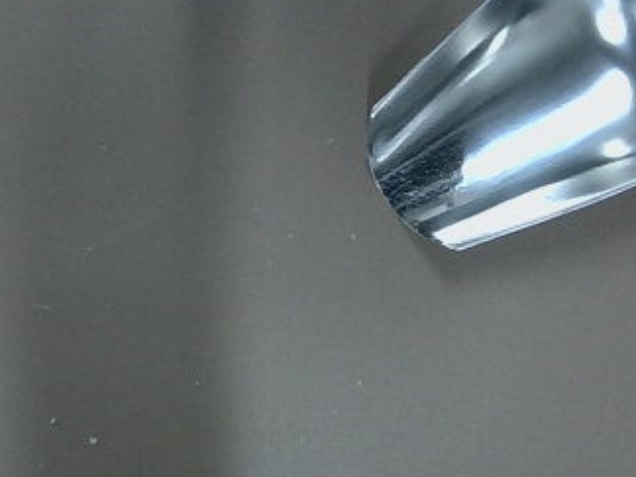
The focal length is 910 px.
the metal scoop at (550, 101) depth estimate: 14.4 in
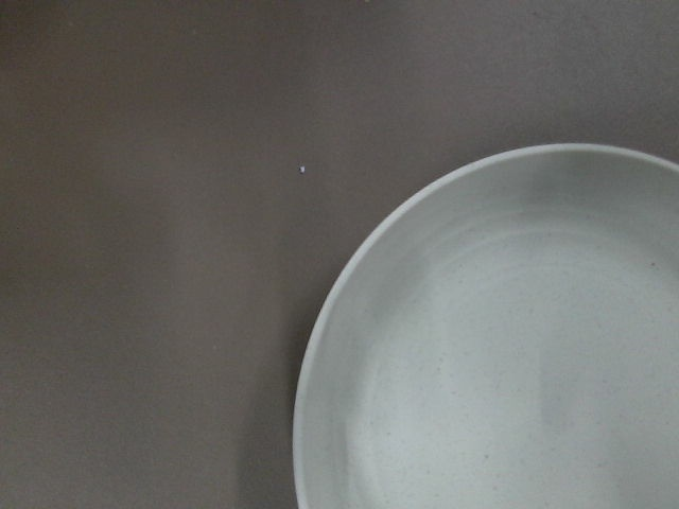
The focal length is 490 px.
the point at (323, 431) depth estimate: 6.5 in
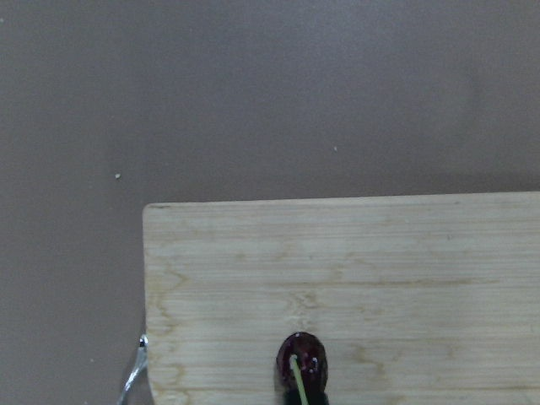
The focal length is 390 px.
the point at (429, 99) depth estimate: 7.5 in
